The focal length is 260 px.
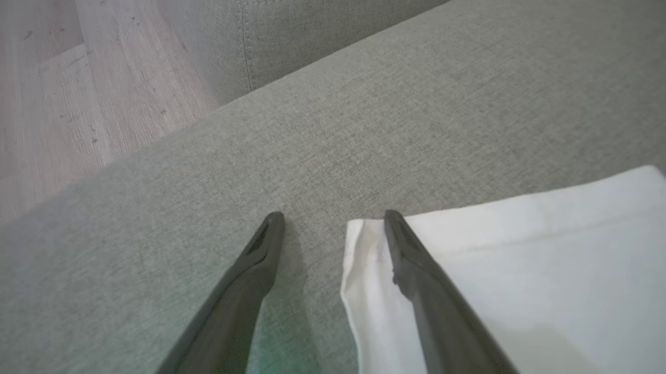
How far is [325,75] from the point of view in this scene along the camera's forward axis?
0.163 meters

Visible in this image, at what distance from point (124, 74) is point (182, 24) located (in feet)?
1.586

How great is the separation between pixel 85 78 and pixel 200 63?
568 mm

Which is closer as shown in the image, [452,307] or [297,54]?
[452,307]

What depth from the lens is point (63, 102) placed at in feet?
1.884

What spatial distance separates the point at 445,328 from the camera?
0.079m

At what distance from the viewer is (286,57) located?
24.5cm

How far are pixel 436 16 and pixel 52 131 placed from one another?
815 mm

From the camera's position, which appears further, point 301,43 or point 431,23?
point 301,43

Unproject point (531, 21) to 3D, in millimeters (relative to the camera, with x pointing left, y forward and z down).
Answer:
(-122, 149, -110)

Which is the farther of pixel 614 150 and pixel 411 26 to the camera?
pixel 411 26

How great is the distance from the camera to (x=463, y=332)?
7.6 cm

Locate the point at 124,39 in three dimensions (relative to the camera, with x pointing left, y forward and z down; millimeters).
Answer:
(544, 633, -416)

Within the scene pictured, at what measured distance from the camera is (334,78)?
158mm

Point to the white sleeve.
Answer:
(521, 249)

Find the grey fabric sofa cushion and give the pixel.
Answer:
(364, 103)

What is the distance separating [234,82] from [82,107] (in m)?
0.576

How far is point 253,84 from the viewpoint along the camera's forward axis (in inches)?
10.39

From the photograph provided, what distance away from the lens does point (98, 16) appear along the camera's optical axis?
66.1 centimetres
